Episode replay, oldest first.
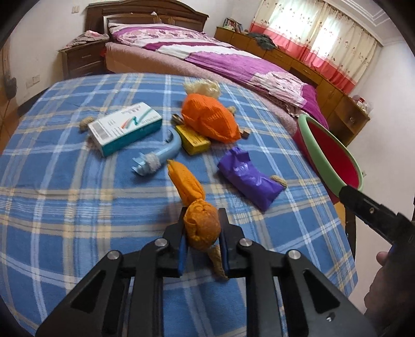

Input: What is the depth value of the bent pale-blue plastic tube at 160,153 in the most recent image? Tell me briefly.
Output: The depth is 16.0cm.
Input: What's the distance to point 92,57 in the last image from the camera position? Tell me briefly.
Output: It's roughly 92.1cm from the lens.
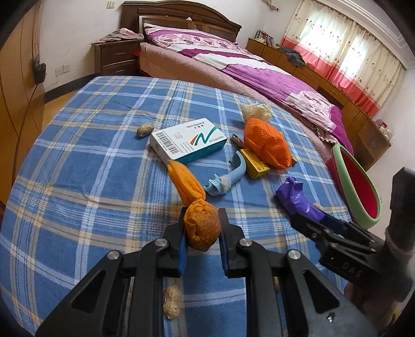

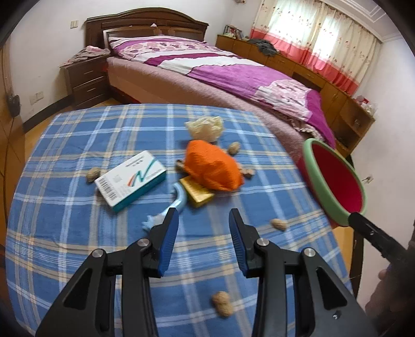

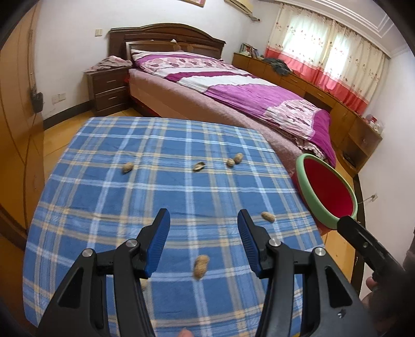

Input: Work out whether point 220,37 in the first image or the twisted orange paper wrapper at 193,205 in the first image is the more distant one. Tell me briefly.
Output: Point 220,37 in the first image is the farther one.
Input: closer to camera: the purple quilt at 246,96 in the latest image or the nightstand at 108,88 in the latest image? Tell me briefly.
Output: the purple quilt
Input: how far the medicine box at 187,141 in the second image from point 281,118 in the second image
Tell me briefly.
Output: Looks like 31.6cm.
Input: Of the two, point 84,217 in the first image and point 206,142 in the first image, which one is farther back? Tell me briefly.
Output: Point 206,142 in the first image, I'd say.
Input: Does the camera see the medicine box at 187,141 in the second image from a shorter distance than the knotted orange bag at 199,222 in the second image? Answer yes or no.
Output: No
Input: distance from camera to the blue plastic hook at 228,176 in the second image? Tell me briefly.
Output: Estimated at 17.0cm.
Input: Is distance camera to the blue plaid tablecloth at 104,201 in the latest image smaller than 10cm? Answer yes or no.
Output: No
